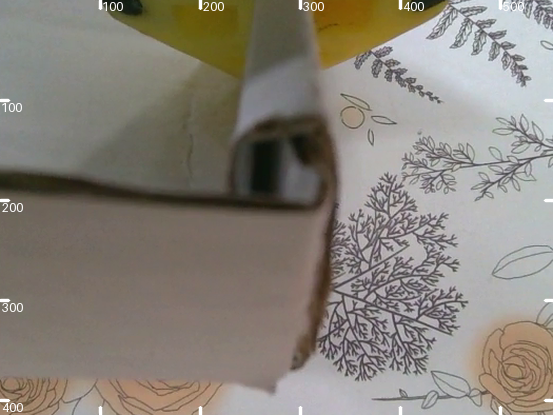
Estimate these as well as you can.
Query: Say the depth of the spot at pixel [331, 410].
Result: 117mm
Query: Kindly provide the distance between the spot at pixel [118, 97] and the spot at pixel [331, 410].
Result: 114mm
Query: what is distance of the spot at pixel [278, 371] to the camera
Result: 118mm
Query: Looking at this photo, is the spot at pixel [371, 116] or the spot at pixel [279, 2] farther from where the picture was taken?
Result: The spot at pixel [371, 116]
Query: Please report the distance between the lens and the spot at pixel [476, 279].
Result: 121mm
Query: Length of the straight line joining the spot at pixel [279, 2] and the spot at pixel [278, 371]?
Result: 97mm
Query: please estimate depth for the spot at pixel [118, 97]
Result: 128mm
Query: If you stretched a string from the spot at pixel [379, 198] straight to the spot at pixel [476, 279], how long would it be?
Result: 38mm
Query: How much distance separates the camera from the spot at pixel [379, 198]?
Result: 125mm
